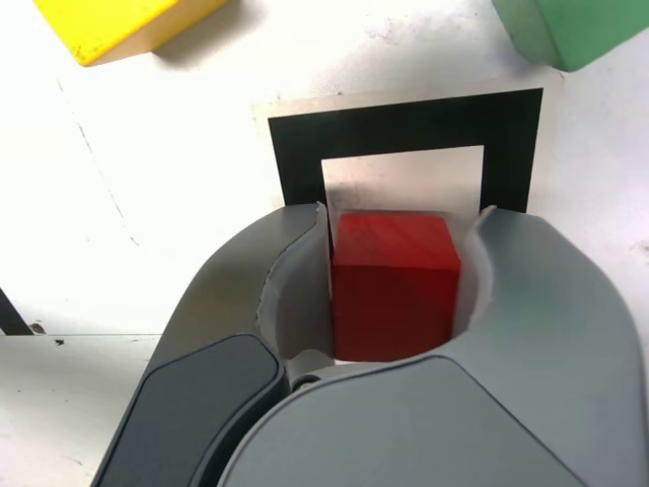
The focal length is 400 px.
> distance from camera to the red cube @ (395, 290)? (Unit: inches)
4.9 inches
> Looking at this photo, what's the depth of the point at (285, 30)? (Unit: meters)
0.133 meters
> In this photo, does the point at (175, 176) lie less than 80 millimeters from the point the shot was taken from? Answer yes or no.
no
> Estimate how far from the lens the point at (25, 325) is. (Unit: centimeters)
23.0 centimeters
